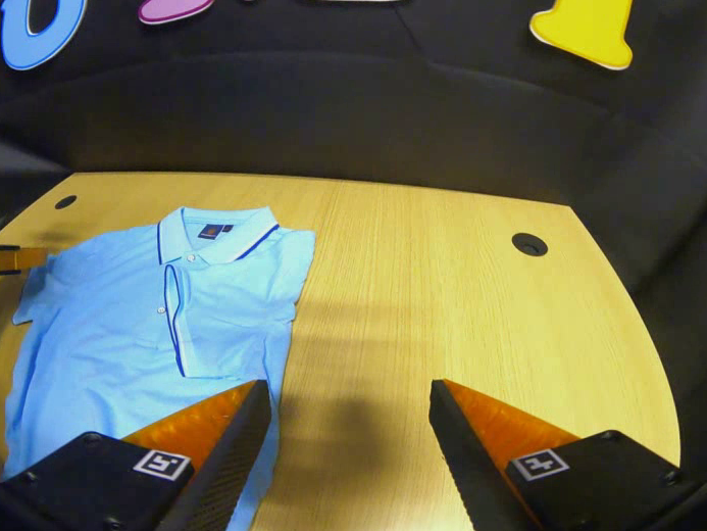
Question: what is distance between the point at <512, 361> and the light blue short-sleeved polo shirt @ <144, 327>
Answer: I'd say 36.3 cm.

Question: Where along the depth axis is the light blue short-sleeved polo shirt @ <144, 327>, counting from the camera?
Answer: Somewhere near 28.1 cm.

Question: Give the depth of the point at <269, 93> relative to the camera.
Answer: 38.9 cm from the camera.

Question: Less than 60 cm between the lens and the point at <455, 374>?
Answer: yes

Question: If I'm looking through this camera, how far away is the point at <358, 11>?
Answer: The depth is 27.4 cm.

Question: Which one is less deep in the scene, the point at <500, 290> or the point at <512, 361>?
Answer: The point at <512, 361> is closer to the camera.

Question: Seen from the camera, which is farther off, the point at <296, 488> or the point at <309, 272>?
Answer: It would be the point at <309, 272>.

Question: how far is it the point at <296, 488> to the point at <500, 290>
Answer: Around 30.2 cm, point to point.

